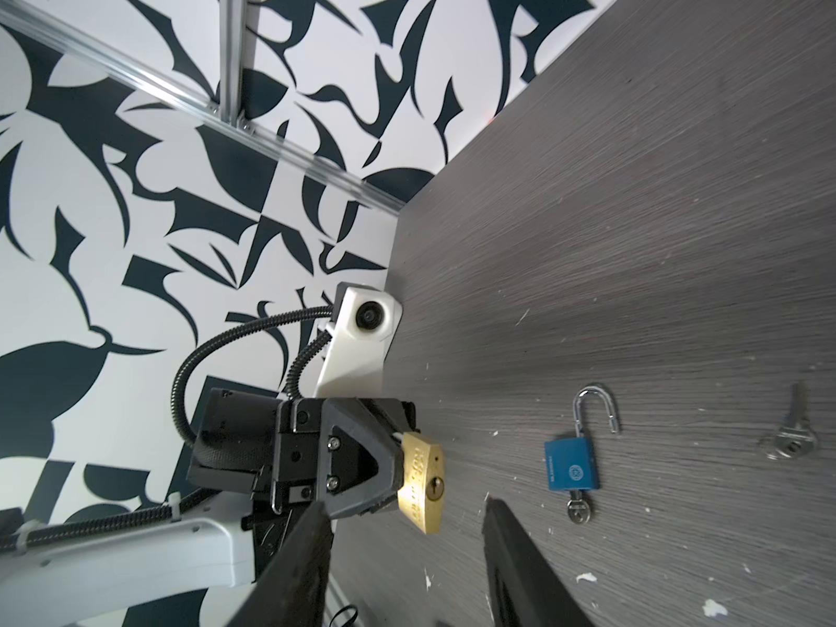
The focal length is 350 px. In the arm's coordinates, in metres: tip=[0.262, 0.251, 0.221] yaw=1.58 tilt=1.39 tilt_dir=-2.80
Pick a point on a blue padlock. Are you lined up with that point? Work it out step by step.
Blue padlock: at (571, 471)
Going straight down, the gripper lands at: (778, 572)
Error right in the picture ≈ -0.084 m
Error up in the picture ≈ 0.069 m
Picture right, in the arm's axes = (cos(yaw), sin(yaw)) = (cos(1.58), sin(1.58)) = (-0.009, 1.000)
Picture up, in the arm's axes = (-sin(yaw), cos(yaw)) = (-1.000, -0.009)
Move = error right × picture right + error up × picture up = -0.084 × (-0.009, 1.000) + 0.069 × (-1.000, -0.009) = (-0.068, -0.085) m
Goal = tip + move = (0.262, 0.251) + (-0.068, -0.085) = (0.194, 0.166) m
Distance to move = √((-0.068)² + (-0.085)²) = 0.109 m
Lined up (within 0.02 m)? 0.109 ≥ 0.02, so no
